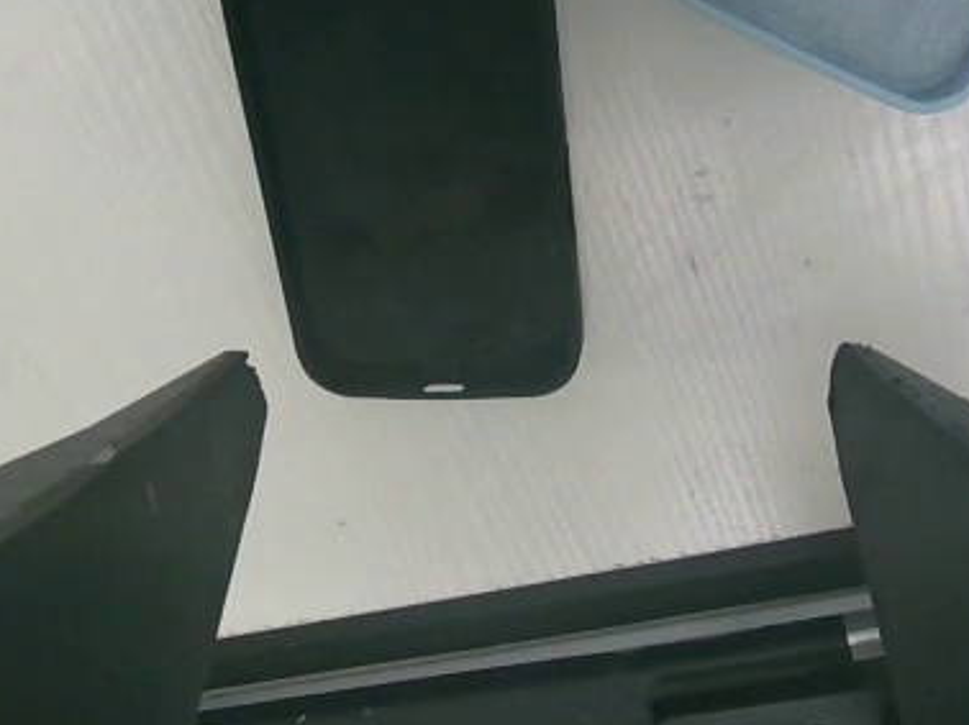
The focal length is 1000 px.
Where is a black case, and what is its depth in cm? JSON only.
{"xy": [401, 83], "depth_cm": 23.3}
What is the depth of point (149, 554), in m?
0.11
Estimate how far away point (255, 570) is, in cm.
30.7
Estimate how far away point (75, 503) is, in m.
0.09
